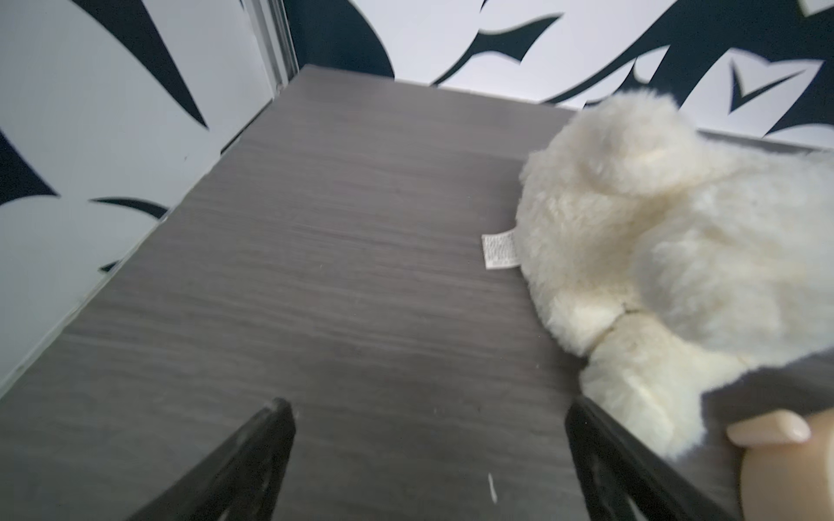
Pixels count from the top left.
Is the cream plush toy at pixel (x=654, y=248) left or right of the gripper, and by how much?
Just about 0.082m to the right.

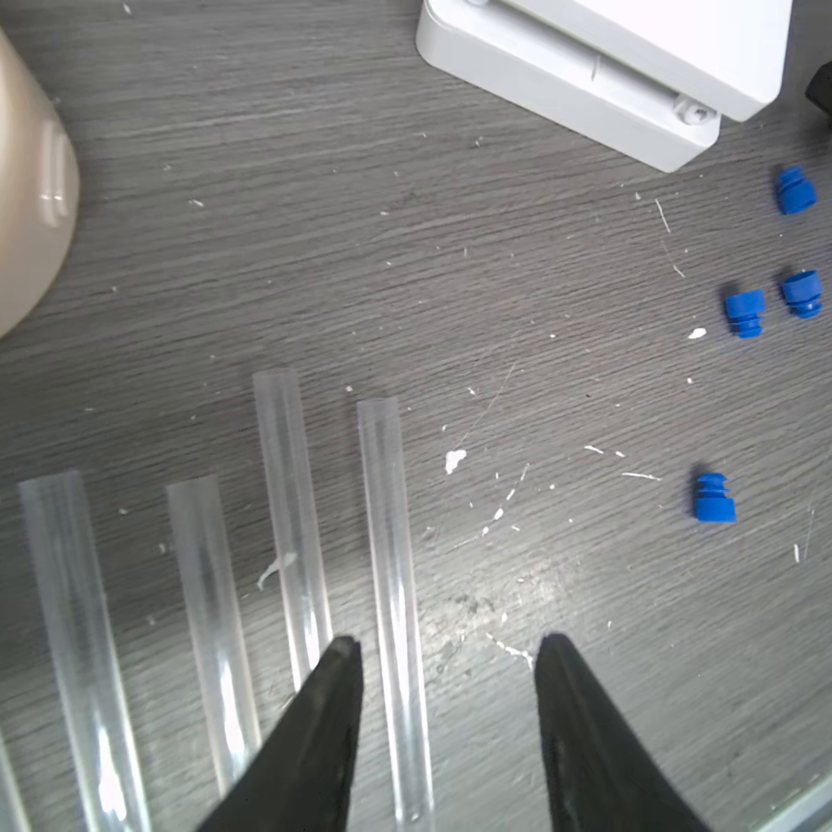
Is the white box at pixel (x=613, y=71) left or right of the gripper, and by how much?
Just about 0.075m to the right.

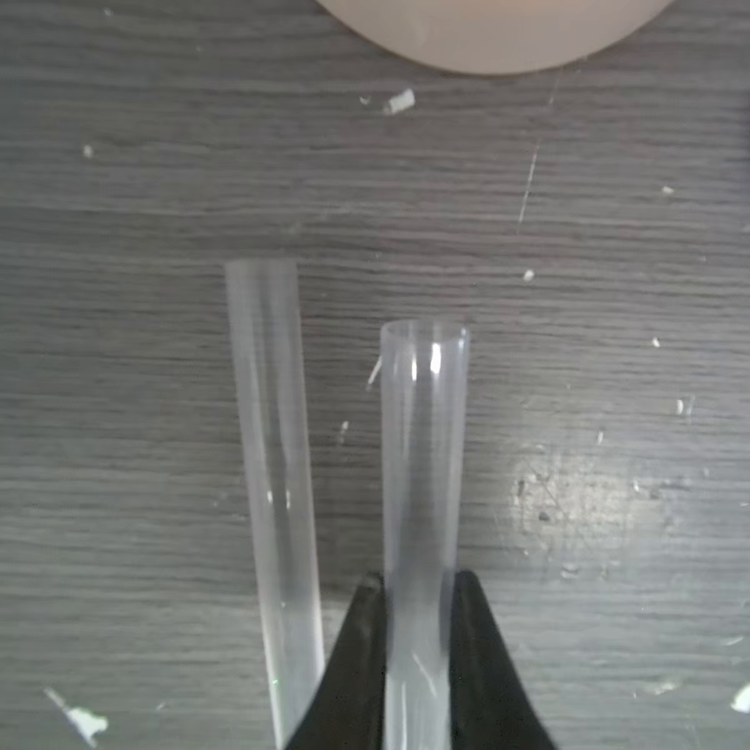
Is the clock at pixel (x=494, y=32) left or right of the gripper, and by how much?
Just about 0.019m to the right.

